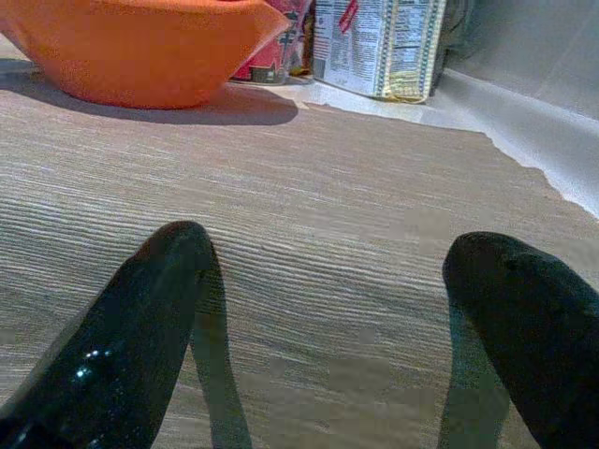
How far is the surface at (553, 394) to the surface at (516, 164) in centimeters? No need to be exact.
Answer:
roughly 19 centimetres
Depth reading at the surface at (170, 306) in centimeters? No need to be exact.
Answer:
roughly 7 centimetres
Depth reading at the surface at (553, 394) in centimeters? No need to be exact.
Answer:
roughly 6 centimetres
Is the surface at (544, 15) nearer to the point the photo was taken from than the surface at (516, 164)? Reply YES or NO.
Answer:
NO
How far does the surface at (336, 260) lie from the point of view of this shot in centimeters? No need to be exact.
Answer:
roughly 10 centimetres
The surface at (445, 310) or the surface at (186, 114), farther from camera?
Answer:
the surface at (186, 114)
